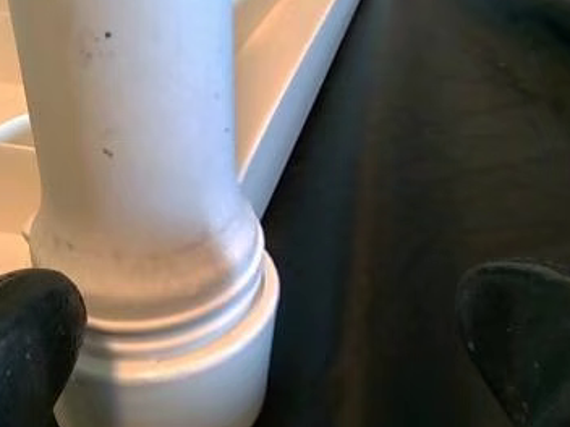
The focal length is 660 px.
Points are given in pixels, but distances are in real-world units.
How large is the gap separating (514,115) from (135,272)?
0.224m

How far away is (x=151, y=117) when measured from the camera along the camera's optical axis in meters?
0.100

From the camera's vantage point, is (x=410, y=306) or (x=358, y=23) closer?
(x=410, y=306)

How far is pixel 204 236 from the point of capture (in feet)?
0.371

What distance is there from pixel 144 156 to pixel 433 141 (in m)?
0.185

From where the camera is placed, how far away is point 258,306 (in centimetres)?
12.6

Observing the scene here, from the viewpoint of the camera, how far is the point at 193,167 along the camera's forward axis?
0.107 m

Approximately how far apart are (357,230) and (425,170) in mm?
51

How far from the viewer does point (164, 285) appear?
0.112 metres

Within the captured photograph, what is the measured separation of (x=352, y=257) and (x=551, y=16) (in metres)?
0.273

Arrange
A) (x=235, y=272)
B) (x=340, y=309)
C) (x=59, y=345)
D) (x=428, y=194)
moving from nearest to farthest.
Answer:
(x=59, y=345) < (x=235, y=272) < (x=340, y=309) < (x=428, y=194)

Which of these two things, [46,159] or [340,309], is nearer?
[46,159]

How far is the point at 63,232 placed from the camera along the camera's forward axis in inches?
4.44

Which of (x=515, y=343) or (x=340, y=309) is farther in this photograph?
(x=340, y=309)

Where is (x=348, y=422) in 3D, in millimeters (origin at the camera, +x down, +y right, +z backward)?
(46, 14, -145)

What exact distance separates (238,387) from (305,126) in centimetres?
16.5

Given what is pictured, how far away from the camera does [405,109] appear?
11.50 inches

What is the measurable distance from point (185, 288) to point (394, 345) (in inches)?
2.88

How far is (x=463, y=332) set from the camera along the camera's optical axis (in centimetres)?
10.3

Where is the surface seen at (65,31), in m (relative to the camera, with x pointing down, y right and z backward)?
(-0.027, -0.032, -0.093)

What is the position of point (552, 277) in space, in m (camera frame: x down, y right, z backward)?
(0.008, 0.033, -0.085)

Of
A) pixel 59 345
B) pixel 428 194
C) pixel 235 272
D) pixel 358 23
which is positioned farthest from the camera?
pixel 358 23

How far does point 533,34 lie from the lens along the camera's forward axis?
1.224 ft
